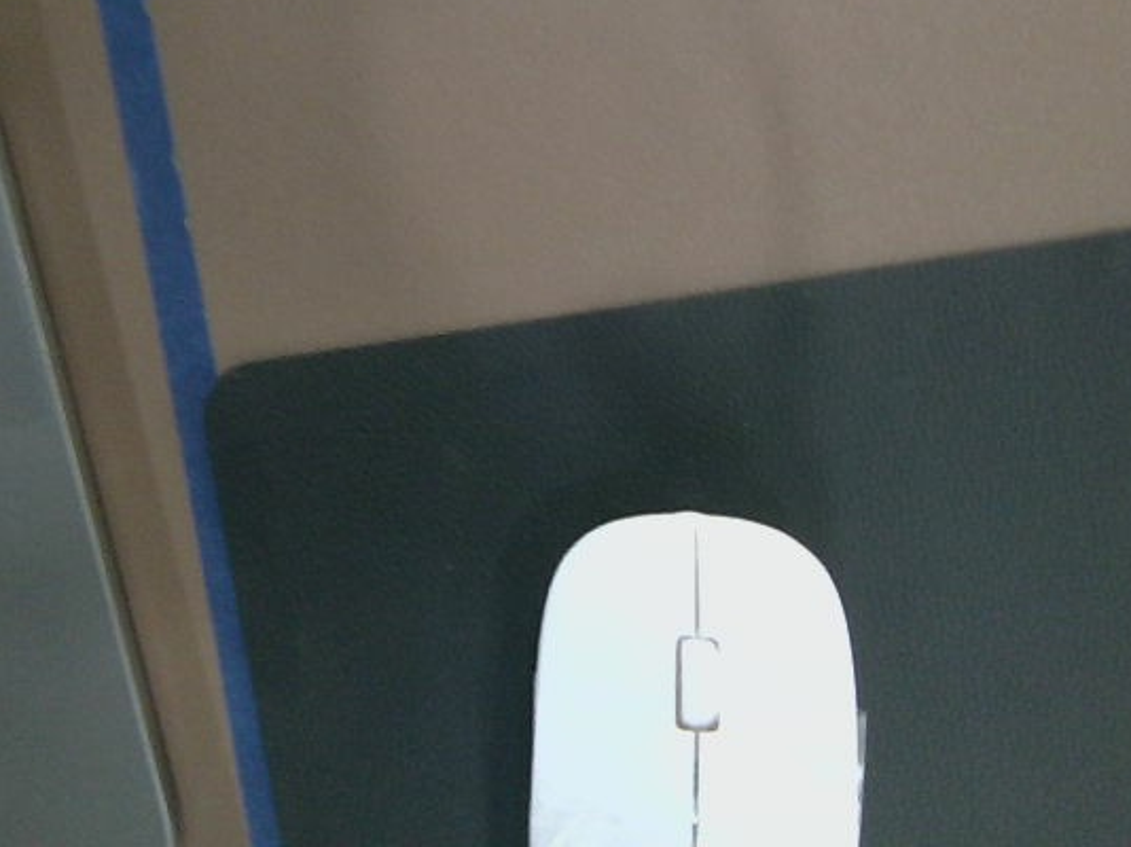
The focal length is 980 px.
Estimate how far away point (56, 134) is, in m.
0.20
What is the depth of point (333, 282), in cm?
19.6
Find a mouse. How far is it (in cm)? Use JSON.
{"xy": [693, 710], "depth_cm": 16.8}
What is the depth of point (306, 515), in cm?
19.8
